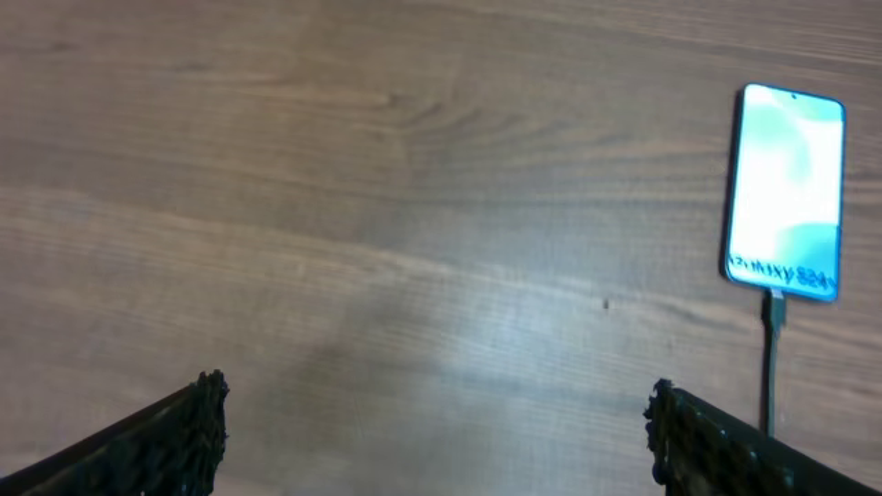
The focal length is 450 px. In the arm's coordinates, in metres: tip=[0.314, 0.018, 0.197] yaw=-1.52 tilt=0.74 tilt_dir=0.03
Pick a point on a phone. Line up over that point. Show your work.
Phone: at (788, 150)
Where the gripper would land: (433, 388)
Gap right in the picture ~ 0.257 m
Gap up in the picture ~ 0.166 m
Picture right, in the arm's axes = (cos(yaw), sin(yaw)) = (cos(-1.52), sin(-1.52)) = (0.051, -0.999)
Picture up, in the arm's axes = (-sin(yaw), cos(yaw)) = (0.999, 0.051)
Move = gap right * picture right + gap up * picture up = 0.257 * (0.051, -0.999) + 0.166 * (0.999, 0.051) = (0.179, -0.248) m
New position = tip + move = (0.314, 0.018) + (0.179, -0.248) = (0.493, -0.230) m
Length of the move = sqrt(0.179**2 + (-0.248)**2) = 0.306 m
Lined up before moving (within 0.02 m)? 0.306 >= 0.02, so no
